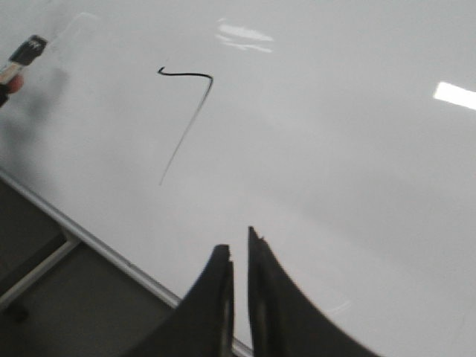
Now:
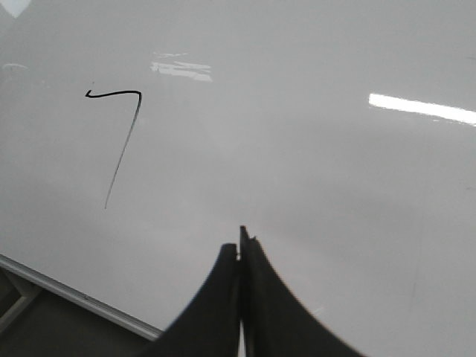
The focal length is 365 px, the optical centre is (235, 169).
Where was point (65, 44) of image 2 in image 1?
[145, 16]
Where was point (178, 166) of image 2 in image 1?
[237, 159]
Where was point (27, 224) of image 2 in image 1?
[84, 184]
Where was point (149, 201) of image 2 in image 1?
[203, 187]
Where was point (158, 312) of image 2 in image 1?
hidden
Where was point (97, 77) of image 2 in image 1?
[172, 55]
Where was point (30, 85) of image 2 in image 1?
[106, 51]
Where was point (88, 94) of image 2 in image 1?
[160, 71]
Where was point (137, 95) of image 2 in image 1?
[208, 80]
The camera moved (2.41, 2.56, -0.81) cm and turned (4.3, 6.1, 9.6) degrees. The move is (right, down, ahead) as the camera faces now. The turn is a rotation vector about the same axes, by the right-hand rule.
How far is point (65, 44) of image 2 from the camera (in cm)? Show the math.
Same point in image 1: (145, 16)
Lens distortion: small
Without the rotation = (145, 16) rotated by (-4.3, -6.1, -9.6) degrees = (83, 63)
Parallax in y = 63 − 44 = 19 px
Pixels from centre = 63 − 169 = -106 px
Depth = (focal length × move down − pixels from centre × move ahead) / parallax = (365 × 2.56 − (-106) × (-0.81)) / 19 = (934.4 − 85.86) / 19 = 848.54 / 19 = 44.7 cm
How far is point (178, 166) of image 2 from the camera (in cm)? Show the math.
Same point in image 1: (237, 159)
Lens distortion: small
Without the rotation = (237, 159) rotated by (-4.3, -6.1, -9.6) degrees = (199, 189)
Parallax in y = 189 − 166 = 23 px
Pixels from centre = 189 − 169 = 20 px
Depth = (focal length × move down − pixels from centre × move ahead) / parallax = (365 × 2.56 − 20 × (-0.81)) / 23 = (934.4 − (-16.2)) / 23 = 950.6 / 23 = 41.3 cm
